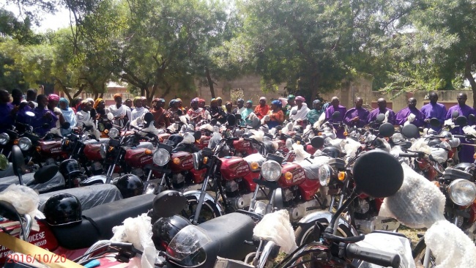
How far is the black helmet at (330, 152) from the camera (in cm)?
608.6
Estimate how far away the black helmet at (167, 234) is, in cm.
269.7
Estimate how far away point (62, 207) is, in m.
3.000
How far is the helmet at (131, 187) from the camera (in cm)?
478.9
